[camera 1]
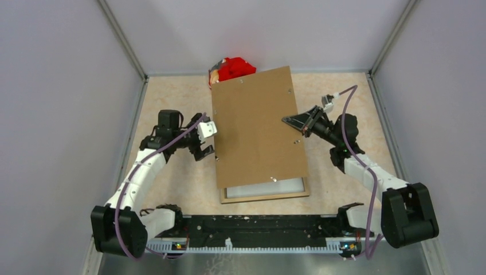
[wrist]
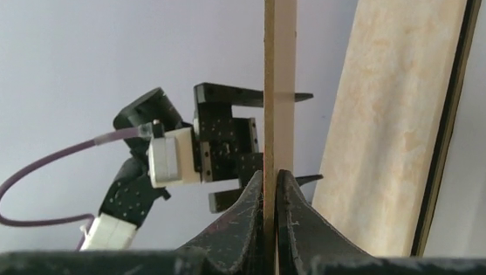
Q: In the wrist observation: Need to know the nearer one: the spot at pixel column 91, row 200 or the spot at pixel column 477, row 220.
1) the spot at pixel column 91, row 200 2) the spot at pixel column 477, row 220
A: 2) the spot at pixel column 477, row 220
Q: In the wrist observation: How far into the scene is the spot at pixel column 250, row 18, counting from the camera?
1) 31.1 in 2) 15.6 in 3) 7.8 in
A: 1) 31.1 in
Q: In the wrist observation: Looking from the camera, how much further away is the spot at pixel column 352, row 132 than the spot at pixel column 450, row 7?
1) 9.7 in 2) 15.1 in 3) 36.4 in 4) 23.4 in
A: 1) 9.7 in
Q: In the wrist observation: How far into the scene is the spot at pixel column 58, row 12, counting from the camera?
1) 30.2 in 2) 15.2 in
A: 1) 30.2 in
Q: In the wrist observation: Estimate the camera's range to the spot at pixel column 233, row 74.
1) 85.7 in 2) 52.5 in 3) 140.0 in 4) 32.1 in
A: 4) 32.1 in
